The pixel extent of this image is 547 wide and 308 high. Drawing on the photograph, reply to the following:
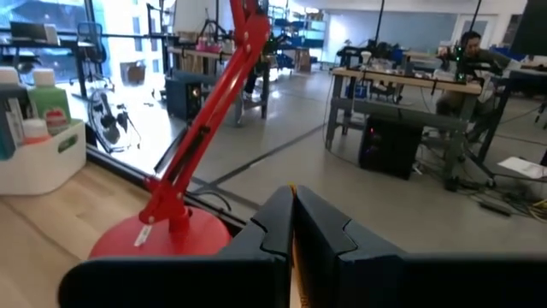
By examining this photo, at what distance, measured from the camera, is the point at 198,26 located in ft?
12.844

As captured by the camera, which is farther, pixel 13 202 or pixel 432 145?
pixel 432 145

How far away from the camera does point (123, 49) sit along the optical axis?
4.427m

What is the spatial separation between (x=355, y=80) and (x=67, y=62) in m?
4.026

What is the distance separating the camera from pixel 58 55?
3872mm

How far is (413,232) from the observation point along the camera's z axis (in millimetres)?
1762

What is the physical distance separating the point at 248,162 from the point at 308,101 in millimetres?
2665

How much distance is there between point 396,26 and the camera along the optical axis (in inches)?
178.14

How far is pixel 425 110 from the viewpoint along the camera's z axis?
273.6 cm

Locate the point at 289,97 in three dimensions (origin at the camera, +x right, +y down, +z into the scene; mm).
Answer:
(305, -949, 4960)

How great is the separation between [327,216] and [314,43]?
520.9 cm

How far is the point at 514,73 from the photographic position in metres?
2.221

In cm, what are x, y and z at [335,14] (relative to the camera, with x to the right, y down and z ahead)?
(108.0, -233.7, 471.7)

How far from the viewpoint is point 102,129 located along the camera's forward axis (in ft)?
7.081

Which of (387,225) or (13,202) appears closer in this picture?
(13,202)

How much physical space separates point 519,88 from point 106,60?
5172 mm

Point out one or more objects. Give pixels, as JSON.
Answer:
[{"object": "thin wooden paintbrush handle", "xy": [297, 272]}]

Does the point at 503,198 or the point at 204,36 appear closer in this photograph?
the point at 503,198
